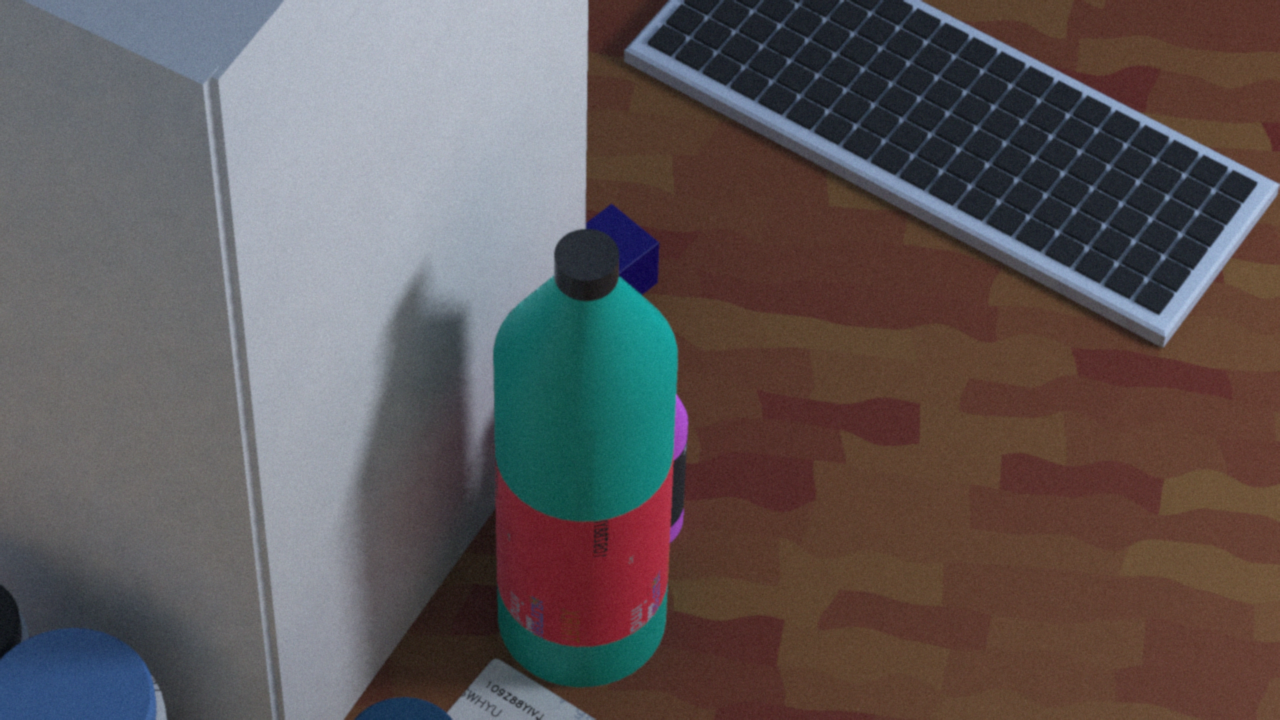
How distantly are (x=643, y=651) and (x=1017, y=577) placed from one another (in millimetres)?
206

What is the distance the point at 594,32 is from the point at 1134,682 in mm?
521

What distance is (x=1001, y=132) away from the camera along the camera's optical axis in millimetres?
2252

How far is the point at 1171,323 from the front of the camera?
2180 mm

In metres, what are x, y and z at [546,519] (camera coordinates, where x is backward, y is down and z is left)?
(-1.932, 0.078, 0.045)

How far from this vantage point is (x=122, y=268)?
169.8cm

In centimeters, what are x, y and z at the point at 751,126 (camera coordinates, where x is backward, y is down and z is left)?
(-226.8, -13.3, -6.4)

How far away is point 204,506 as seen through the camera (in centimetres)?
182.2

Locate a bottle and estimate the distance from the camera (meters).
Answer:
(583, 469), 1.891 meters

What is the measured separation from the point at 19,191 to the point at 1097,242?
72.9 cm

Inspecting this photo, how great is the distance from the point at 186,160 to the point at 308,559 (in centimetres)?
33.4

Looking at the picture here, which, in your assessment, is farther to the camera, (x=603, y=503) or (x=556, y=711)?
(x=556, y=711)

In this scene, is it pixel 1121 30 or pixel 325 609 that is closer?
pixel 325 609

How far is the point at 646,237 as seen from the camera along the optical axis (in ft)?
7.144

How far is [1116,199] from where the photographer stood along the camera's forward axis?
222.9cm

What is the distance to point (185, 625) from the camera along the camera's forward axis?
6.314ft

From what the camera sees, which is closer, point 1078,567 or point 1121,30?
point 1078,567

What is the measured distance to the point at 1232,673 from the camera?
81.30 inches
